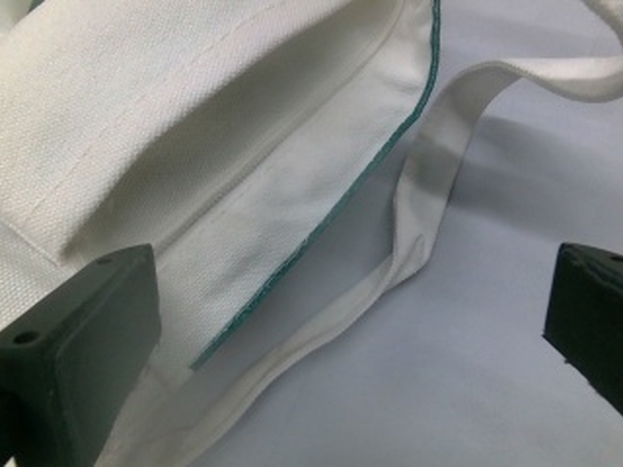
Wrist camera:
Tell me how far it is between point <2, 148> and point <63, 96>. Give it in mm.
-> 18 mm
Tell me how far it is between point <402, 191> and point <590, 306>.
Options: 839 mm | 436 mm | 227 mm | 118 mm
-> 118 mm
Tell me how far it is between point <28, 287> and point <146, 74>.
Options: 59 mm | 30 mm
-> 59 mm
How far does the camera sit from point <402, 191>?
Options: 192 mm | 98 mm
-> 192 mm
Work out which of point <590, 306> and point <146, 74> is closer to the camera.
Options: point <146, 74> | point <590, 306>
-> point <590, 306>
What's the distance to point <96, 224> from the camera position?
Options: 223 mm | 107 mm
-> 107 mm
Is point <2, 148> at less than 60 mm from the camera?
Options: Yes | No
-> No
